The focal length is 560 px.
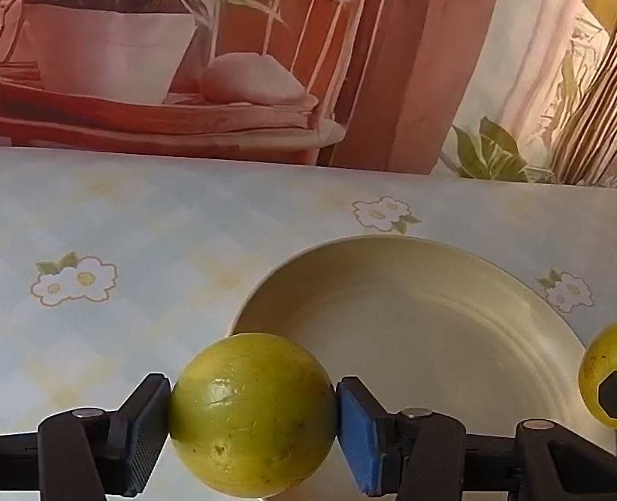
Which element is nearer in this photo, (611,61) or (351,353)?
(351,353)

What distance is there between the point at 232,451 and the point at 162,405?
0.83 inches

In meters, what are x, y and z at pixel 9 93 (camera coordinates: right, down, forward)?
(-0.258, -0.139, 0.428)

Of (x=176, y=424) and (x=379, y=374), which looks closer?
(x=176, y=424)

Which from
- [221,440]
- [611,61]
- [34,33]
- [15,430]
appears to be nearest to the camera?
[221,440]

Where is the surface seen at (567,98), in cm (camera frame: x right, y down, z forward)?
(27.6, -15.9, 53.5)

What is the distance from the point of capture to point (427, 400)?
264 mm

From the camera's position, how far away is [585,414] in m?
0.258

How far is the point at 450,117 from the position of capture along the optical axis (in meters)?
0.538

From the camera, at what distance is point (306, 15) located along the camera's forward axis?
16.76 inches

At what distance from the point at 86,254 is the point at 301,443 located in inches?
8.06

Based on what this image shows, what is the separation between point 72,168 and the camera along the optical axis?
34.5 cm

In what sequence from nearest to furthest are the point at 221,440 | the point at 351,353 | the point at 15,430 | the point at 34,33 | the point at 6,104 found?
the point at 221,440, the point at 15,430, the point at 351,353, the point at 34,33, the point at 6,104

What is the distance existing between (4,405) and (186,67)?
0.311 meters

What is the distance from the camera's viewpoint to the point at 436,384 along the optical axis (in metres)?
0.272

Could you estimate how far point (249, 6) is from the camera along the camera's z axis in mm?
411

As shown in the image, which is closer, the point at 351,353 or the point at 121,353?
the point at 121,353

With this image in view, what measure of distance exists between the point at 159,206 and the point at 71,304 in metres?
0.092

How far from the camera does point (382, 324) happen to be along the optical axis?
0.292m

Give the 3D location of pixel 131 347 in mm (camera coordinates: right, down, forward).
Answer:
(-84, 46, 256)

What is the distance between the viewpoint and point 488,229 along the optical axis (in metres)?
0.389

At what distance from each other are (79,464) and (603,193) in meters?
0.518

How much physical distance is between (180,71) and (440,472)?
1.368 feet
